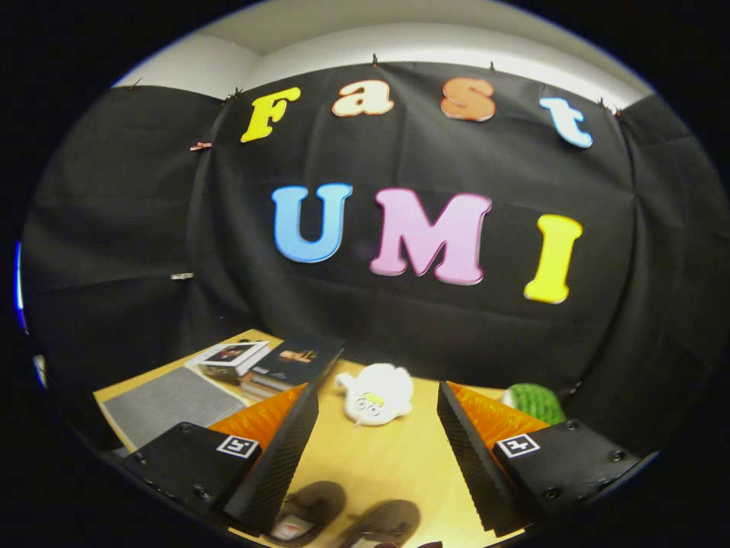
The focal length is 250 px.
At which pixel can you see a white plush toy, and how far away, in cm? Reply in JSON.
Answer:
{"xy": [376, 393], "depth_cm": 48.4}

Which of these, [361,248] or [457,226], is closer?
[457,226]

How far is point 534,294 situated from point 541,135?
65.1 cm

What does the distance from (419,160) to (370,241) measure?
349 mm

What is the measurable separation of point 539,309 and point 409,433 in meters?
0.605

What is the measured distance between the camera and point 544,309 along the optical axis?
2.195 feet

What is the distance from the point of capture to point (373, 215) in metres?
0.800

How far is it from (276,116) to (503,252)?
1.121 meters

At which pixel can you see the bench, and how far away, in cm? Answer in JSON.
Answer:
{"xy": [385, 457], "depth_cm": 36.5}

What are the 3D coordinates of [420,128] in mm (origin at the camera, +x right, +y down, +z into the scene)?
(172, -567, 691)

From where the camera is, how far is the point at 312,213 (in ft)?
2.834

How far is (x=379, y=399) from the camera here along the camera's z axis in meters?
0.474

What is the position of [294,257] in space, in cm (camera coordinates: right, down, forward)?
(-26.7, -7.2, 91.7)

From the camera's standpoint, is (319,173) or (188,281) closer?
(319,173)

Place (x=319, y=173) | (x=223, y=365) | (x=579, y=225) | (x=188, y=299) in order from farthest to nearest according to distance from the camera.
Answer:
(x=188, y=299) > (x=319, y=173) > (x=579, y=225) > (x=223, y=365)

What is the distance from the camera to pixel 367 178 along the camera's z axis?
783 millimetres

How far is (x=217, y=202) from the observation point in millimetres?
965

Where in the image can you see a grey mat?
[169, 403]

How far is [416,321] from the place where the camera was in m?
0.814

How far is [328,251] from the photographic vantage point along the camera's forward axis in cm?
87.1
